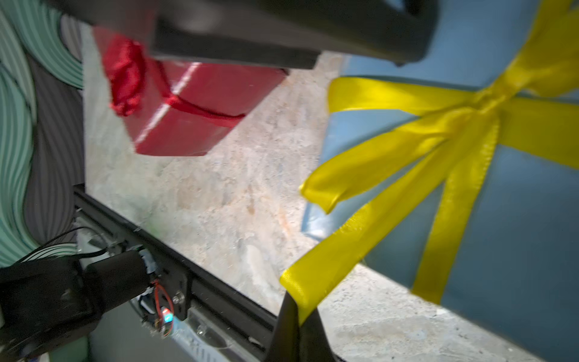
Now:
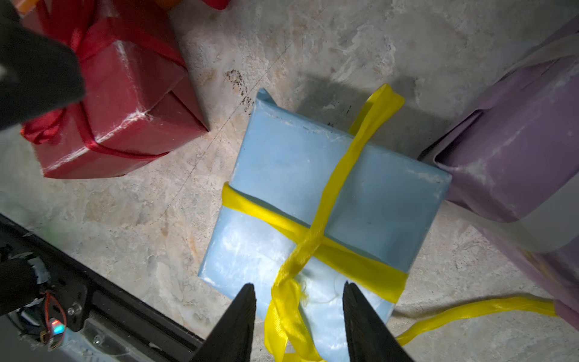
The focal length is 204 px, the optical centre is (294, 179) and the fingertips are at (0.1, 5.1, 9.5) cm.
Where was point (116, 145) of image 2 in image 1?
[194, 98]
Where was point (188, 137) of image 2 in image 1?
[264, 89]
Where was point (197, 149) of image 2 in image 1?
[275, 103]
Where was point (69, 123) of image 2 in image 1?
[148, 84]
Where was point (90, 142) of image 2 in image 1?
[168, 96]
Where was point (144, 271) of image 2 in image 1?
[235, 257]
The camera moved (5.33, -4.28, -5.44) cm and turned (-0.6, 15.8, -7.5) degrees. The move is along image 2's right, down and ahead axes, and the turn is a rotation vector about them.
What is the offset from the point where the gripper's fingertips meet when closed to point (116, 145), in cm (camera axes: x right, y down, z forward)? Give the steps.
In image 1: (194, 98)
Lens distortion: small
With the camera's turn undone = (194, 98) rotated by (0.6, -15.8, 7.5) degrees = (126, 60)
Shift in y = 60 − 145 = -85 px
Pixels from centre = 60 − 179 = -119 px
Depth = (focal length × move down − pixels from centre × move ahead) / shift = (204 × (-4.28) − (-119) × (-5.44)) / (-85) = (-873.12 − 647.36) / (-85) = -1520.48 / (-85) = 17.9 cm
Right of the camera ≈ -15.7 cm
Down from the camera ≈ -2.7 cm
Offset = (right, down, depth) − fingertips = (-15.7, -2.7, 17.9) − (0.1, 5.1, 9.5) = (-15.8, -7.8, 8.4) cm
Between the fingers? no
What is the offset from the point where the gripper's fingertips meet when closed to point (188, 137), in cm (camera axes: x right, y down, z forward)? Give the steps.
In image 1: (264, 89)
Lens distortion: small
With the camera's turn undone = (264, 89) rotated by (0.6, -15.8, 7.5) degrees = (216, 72)
Shift in y = 72 − 137 = -65 px
Pixels from centre = 72 − 179 = -107 px
Depth = (focal length × move down − pixels from centre × move ahead) / shift = (204 × (-4.28) − (-107) × (-5.44)) / (-65) = (-873.12 − 582.08) / (-65) = -1455.2 / (-65) = 22.4 cm
Right of the camera ≈ -11.7 cm
Down from the camera ≈ -4.3 cm
Offset = (right, down, depth) − fingertips = (-11.7, -4.3, 22.4) − (0.1, 5.1, 9.5) = (-11.8, -9.4, 12.9) cm
Between the fingers? no
